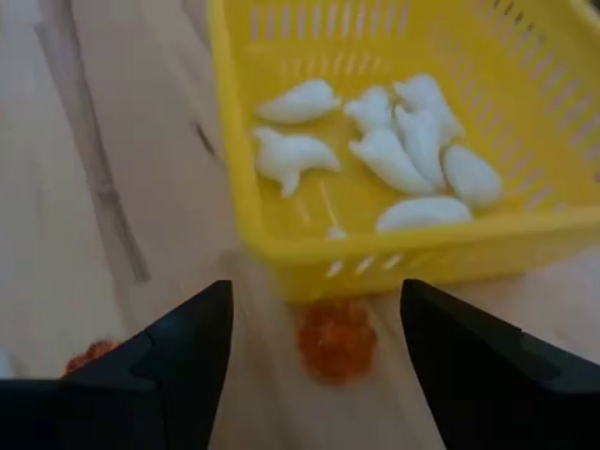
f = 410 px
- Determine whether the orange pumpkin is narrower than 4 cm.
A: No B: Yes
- B
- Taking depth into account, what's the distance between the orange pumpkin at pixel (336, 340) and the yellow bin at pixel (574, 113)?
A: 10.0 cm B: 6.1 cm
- A
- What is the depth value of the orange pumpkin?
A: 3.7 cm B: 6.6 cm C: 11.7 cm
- C
